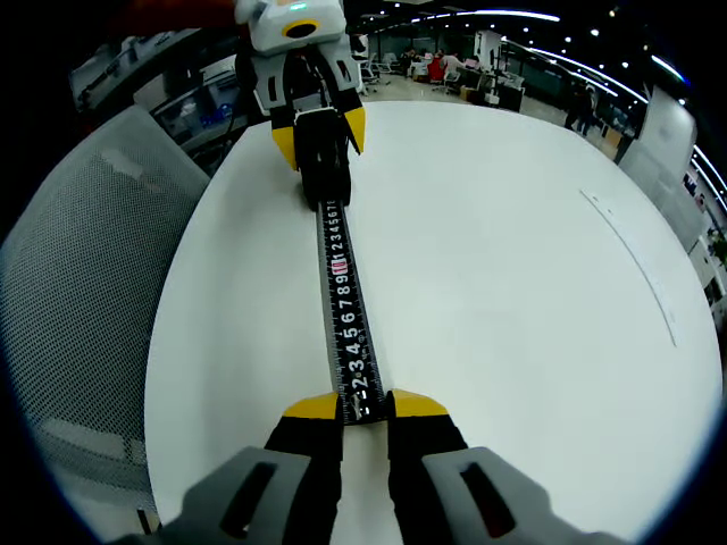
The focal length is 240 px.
What distance separates the spot at (546, 190) from the camera, in centimetres? Format: JSON Answer: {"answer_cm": 24.9}
Guess how far the spot at (487, 101) is from the lens. Give it in centimetres. Format: JSON Answer: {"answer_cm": 306.1}
Which is the more distant of the spot at (272, 281) and the spot at (540, 404)? Format: JSON Answer: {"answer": "spot at (272, 281)"}
Would you say the spot at (517, 190) sits under 50 cm away from the camera? Format: JSON Answer: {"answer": true}
depth check: the spot at (457, 145) vs the spot at (237, 399), which is farther
Format: JSON Answer: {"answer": "spot at (457, 145)"}
Between the spot at (272, 281) and the spot at (237, 399), what's the distance, in centimetres? Format: JSON Answer: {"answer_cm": 9.3}
